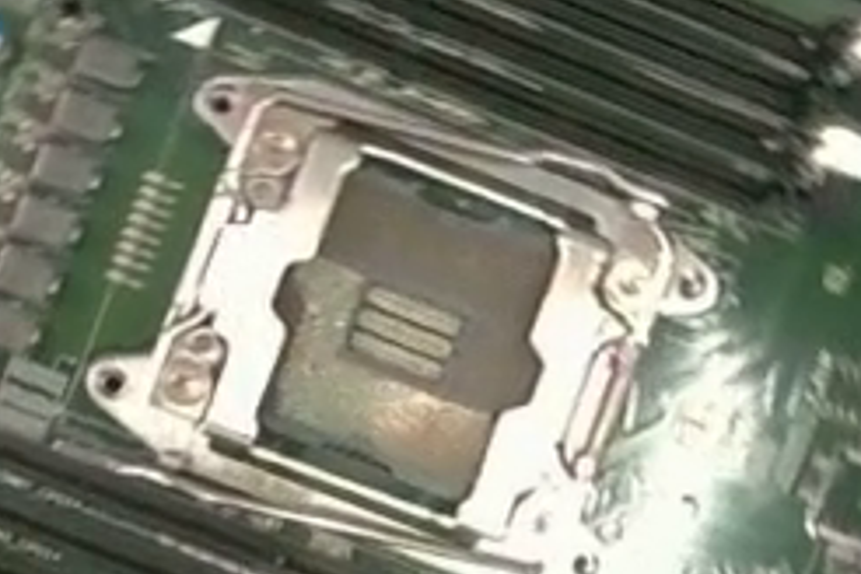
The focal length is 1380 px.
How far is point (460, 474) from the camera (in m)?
0.255
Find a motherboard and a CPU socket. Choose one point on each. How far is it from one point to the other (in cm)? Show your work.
Motherboard: pixel (250, 306), depth ~ 25.0 cm
CPU socket: pixel (414, 313), depth ~ 25.7 cm
Offset across the image ~ 3.1 cm
Depth offset = 25.7 - 25.0 = 0.7 cm
Straight-line distance = sqrt(offset across the image**2 + depth offset**2) = sqrt(3.1**2 + 0.7**2) = 3.2 cm
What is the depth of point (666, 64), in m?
0.258
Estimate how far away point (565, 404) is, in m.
0.255
